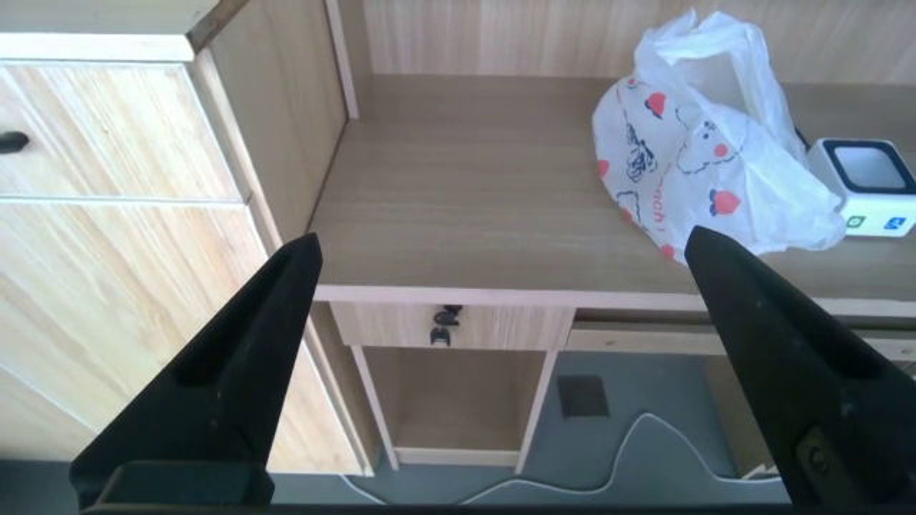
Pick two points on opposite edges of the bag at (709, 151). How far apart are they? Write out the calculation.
Real size ≈ 24.0 cm
Edges: (612, 198), (789, 114)
Size in pixels = √((789 - 612)² + (198 - 114)²) = 196 px
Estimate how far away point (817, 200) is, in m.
0.41
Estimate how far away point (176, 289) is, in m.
0.49
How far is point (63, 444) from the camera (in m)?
0.83
